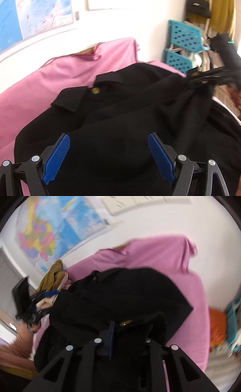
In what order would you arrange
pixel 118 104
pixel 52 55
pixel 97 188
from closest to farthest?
pixel 97 188 < pixel 118 104 < pixel 52 55

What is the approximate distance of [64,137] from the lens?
97 millimetres

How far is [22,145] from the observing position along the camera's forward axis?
0.464 ft

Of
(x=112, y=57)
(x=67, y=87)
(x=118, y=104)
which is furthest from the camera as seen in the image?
(x=112, y=57)

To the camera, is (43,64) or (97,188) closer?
(97,188)

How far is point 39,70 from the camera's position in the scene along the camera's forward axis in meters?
0.226

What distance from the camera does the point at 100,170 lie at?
0.127 m

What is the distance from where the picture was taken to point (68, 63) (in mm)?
272

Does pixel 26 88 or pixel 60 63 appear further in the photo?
pixel 60 63

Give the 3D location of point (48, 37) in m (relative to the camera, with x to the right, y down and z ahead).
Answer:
(-0.164, -0.147, 0.207)

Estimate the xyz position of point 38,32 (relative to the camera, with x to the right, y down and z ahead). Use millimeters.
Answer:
(-177, -151, 182)

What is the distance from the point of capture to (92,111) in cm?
20.0

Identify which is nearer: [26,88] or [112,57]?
[26,88]

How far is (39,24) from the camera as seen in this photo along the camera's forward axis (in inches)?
6.78

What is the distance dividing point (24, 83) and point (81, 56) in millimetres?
167

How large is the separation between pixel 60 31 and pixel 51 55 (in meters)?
0.066

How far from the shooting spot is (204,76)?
0.712ft

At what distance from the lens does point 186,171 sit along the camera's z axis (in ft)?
0.182

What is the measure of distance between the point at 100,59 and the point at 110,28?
0.116 meters

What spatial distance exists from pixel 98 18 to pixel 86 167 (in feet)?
1.163

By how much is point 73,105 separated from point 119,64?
0.253m

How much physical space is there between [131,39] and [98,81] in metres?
0.269

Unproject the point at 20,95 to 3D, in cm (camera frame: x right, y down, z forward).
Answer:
(-23.6, -1.0, 20.3)
